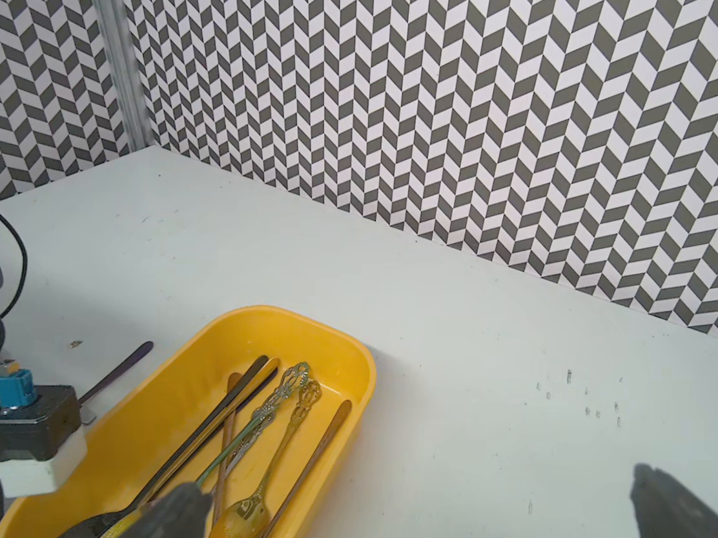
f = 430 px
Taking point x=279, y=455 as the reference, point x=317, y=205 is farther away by 34.3 centimeters.
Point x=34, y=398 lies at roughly 25.5 centimeters from the camera.
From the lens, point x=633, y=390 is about 47.3 centimeters away.
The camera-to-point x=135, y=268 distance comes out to 55.4 centimeters.
